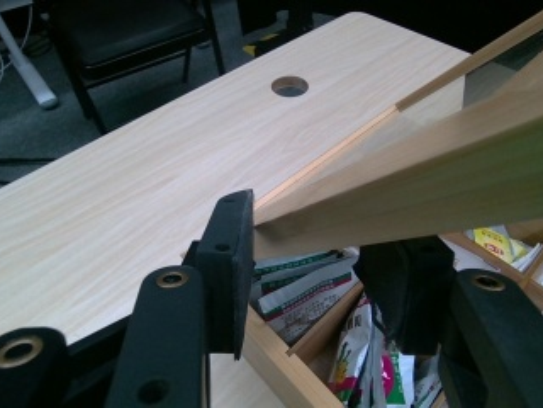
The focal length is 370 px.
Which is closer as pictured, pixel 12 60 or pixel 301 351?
pixel 301 351

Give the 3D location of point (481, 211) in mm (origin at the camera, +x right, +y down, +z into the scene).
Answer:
(30, 1, 53)

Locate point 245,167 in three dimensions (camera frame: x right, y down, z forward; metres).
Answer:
(-0.028, -0.039, 0.397)

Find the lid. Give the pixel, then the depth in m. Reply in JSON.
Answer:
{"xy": [469, 162], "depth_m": 0.049}

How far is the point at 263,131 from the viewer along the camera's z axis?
0.433 meters

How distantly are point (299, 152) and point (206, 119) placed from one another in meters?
0.126

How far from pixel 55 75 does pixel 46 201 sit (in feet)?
5.145

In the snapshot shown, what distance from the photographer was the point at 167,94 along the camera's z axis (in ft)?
5.009

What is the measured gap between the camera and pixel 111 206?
368 millimetres

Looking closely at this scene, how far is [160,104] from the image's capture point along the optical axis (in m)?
1.491

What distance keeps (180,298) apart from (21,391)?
0.025 metres

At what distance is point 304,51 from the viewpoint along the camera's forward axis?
549 millimetres

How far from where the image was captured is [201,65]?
1644mm

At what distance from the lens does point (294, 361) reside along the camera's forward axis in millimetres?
198

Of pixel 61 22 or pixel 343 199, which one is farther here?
pixel 61 22

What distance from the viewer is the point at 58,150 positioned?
1.346 m

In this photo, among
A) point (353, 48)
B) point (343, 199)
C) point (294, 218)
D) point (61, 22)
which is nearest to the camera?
point (343, 199)

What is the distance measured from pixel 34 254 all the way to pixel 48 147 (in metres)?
1.217
